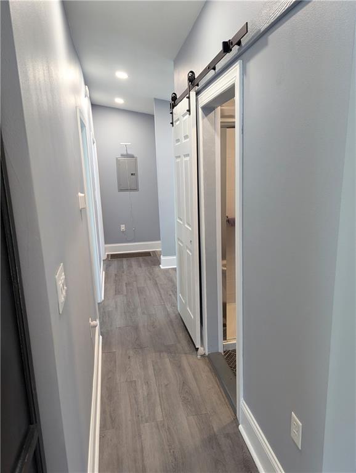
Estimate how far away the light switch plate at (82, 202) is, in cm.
211.5
